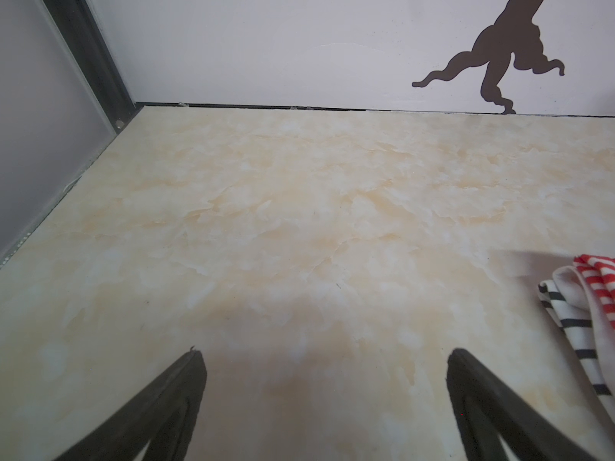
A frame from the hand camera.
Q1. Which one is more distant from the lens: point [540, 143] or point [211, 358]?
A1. point [540, 143]

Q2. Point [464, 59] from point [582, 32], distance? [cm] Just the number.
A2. 18

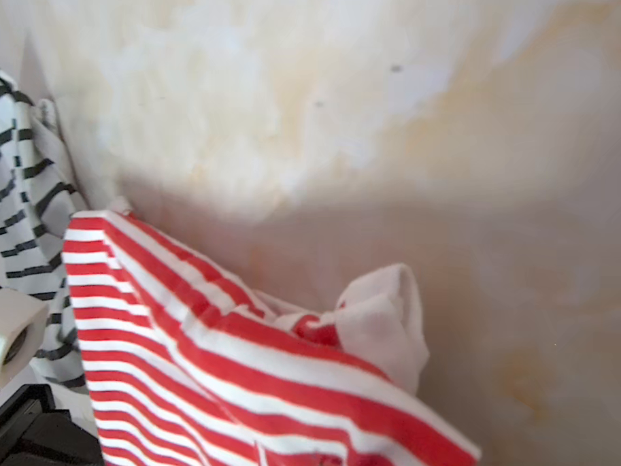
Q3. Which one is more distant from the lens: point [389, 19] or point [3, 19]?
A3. point [3, 19]

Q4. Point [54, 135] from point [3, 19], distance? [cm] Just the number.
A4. 9

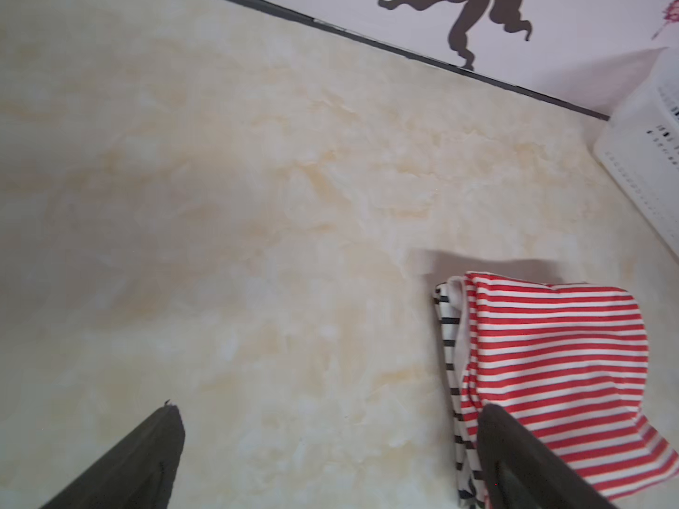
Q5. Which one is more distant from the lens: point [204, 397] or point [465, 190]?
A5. point [465, 190]

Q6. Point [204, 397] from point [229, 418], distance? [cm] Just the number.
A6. 2

